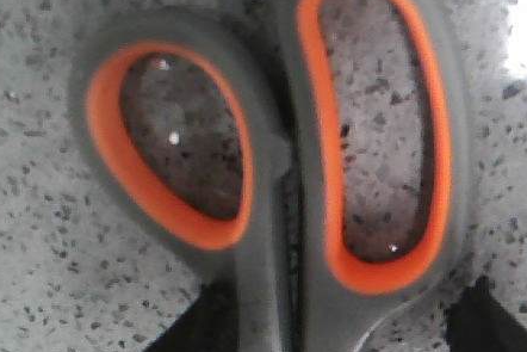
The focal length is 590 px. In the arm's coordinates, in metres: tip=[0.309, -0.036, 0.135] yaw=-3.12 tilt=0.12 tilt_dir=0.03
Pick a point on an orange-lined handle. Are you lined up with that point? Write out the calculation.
Orange-lined handle: at (359, 275)
Spot straight below the gripper: (349, 308)
Gap right in the picture ≈ 0.002 m
Gap up in the picture ≈ 0.007 m
Picture right, in the arm's axes = (cos(yaw), sin(yaw)) = (cos(-3.12), sin(-3.12)) = (-1.000, -0.022)
Picture up, in the arm's axes = (-sin(yaw), cos(yaw)) = (0.022, -1.000)
Move = gap right · picture right + gap up · picture up = 0.002 · (-1.000, -0.022) + 0.007 · (0.022, -1.000) = (-0.002, -0.007) m
Target = tip + move = (0.309, -0.036) + (-0.002, -0.007) = (0.307, -0.043) m
Length of the move = √((-0.002)² + (-0.007)²) = 0.007 m
Lined up (within 0.02 m)? 0.007 < 0.02, so yes
